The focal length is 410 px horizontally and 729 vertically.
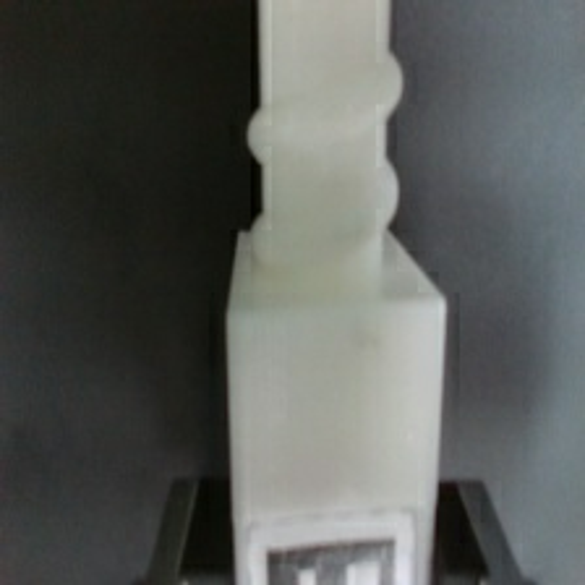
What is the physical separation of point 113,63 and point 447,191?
0.220ft

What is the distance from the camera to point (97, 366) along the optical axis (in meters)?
0.087

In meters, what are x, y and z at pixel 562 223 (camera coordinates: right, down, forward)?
(0.057, -0.008, 0.088)

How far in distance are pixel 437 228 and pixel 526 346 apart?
26 mm

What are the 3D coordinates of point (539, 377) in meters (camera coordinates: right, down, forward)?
(0.055, 0.011, 0.093)

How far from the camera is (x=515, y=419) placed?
9.5 centimetres

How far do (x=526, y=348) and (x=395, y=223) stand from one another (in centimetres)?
3.5

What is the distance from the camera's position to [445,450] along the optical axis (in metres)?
0.095

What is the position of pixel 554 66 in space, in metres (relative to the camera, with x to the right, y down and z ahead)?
(0.052, -0.025, 0.083)

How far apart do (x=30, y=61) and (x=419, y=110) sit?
0.074m

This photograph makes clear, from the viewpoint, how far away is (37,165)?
0.080 m

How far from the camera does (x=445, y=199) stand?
0.281ft

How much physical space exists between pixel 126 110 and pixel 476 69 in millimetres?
68

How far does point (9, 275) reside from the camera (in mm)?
83

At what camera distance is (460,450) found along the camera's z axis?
9.5 cm

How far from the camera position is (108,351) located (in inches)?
3.40

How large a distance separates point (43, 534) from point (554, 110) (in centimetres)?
12.1

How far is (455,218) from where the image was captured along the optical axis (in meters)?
0.086
